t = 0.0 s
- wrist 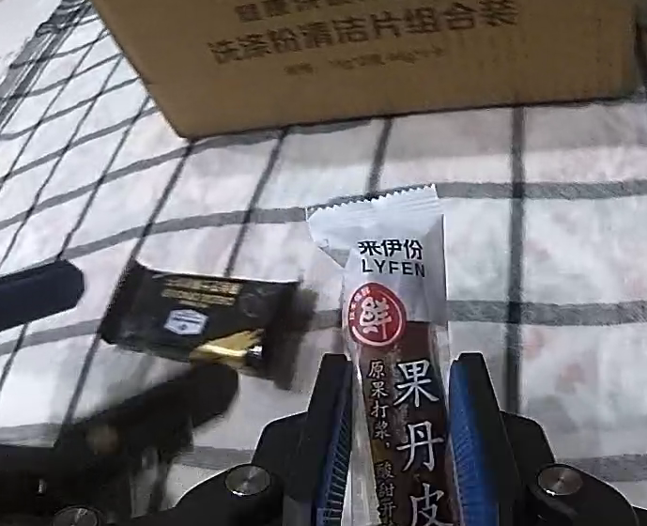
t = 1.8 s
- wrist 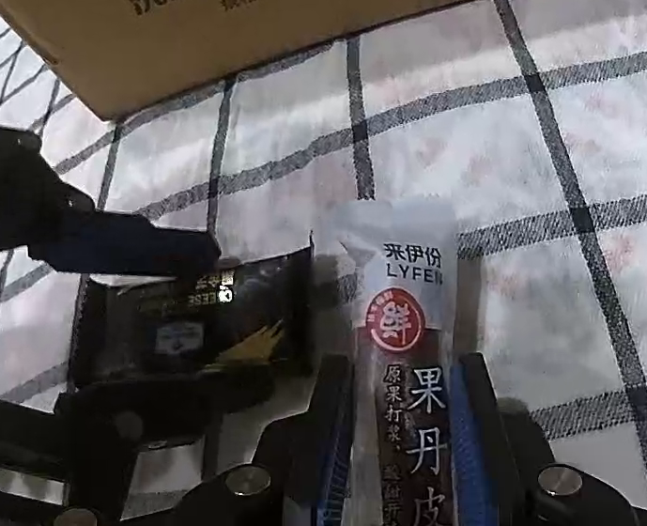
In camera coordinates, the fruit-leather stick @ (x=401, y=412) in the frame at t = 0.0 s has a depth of 0.11 m.
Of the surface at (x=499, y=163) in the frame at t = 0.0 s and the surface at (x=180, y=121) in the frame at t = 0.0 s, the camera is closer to the surface at (x=499, y=163) in the frame at t = 0.0 s.
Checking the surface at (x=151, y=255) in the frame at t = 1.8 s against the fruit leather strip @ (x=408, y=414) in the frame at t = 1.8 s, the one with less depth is the fruit leather strip @ (x=408, y=414) in the frame at t = 1.8 s.
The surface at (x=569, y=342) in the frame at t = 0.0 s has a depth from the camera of 0.17 m.
